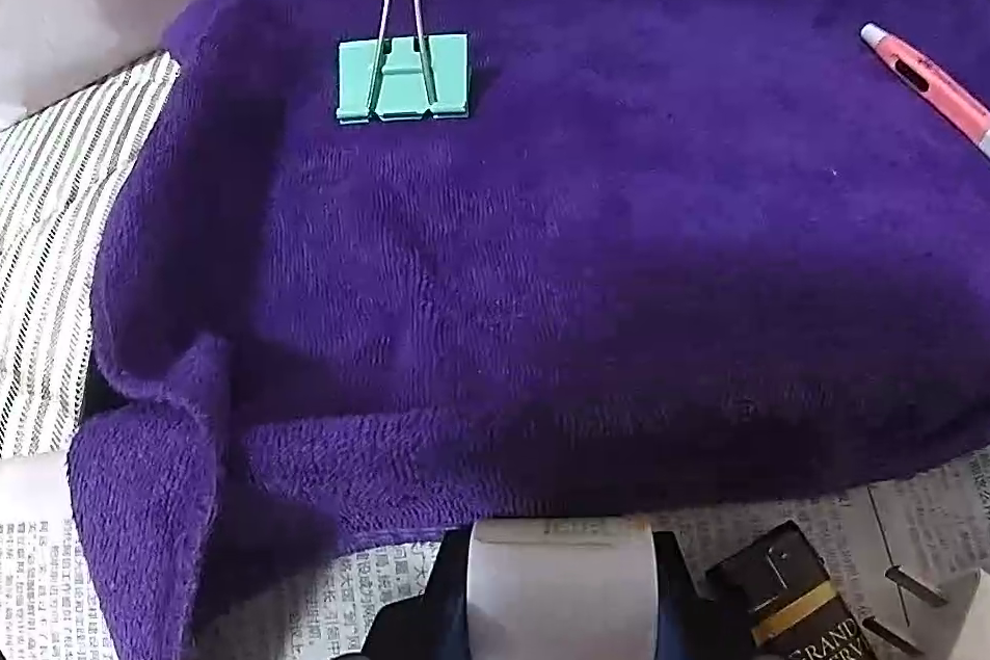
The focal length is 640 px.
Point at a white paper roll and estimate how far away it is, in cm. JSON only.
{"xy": [565, 598], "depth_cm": 9.5}
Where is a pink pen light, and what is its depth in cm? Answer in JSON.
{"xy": [906, 62], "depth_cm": 21.1}
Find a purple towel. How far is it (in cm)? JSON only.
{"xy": [692, 260], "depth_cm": 16.1}
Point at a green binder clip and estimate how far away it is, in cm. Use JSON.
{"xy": [415, 76], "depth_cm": 17.7}
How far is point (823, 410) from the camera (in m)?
0.11
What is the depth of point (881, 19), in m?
0.23
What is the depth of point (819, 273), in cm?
16.1
